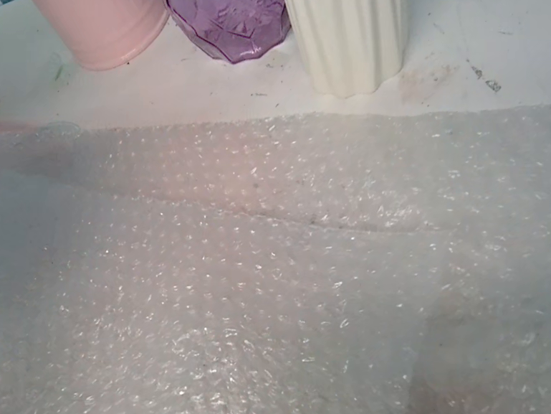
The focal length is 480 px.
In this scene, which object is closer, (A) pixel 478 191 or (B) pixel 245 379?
(B) pixel 245 379

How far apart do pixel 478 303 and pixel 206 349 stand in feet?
0.426

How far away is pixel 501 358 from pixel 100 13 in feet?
1.072

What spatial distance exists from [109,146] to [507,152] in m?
0.251

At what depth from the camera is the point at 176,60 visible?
37.4 centimetres

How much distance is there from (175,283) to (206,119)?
113mm

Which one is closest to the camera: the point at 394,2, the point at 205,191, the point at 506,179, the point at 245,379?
the point at 245,379

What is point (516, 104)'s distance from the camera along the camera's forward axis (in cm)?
26.9

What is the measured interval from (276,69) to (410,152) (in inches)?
4.39

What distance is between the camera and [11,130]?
15.65 inches

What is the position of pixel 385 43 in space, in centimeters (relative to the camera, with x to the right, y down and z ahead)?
(5.8, -7.9, 28.6)

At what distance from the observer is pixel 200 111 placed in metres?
0.337

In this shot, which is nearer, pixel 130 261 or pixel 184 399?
pixel 184 399

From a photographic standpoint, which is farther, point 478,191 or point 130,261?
point 130,261

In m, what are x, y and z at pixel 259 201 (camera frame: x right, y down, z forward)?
(-0.010, -0.001, 0.282)

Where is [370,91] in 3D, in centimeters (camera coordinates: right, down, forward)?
(5.4, -5.9, 30.2)

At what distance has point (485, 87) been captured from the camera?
0.922 feet

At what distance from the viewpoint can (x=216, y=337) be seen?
24.2 centimetres

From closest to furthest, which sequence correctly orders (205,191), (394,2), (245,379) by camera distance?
(245,379), (394,2), (205,191)

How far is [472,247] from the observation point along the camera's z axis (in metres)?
0.233

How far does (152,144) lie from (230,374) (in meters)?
0.168

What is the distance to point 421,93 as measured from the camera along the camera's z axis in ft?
0.956

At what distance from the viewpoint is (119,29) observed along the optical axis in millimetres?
374
